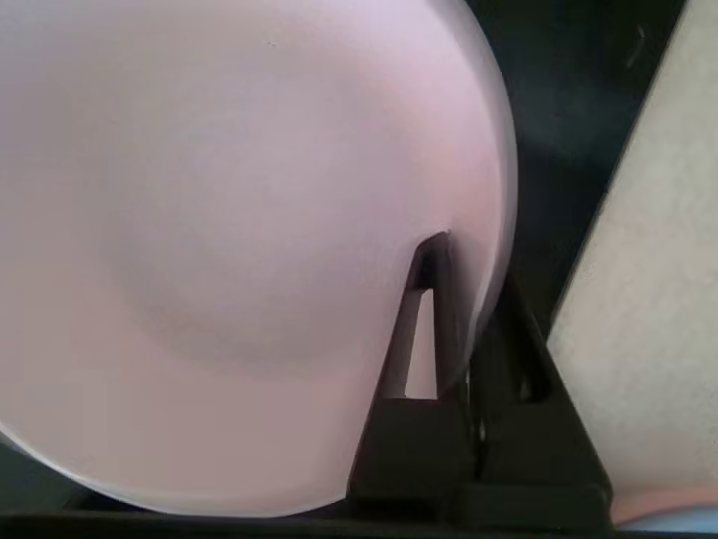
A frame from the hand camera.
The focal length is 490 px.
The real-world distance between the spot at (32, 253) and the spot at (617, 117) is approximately 0.19 m.
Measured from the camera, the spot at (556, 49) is 0.14 m away.
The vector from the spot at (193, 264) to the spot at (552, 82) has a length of 0.13 m.
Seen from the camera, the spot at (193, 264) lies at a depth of 0.16 m.
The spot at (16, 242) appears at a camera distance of 0.16 m.
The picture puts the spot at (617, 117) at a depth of 0.15 m.
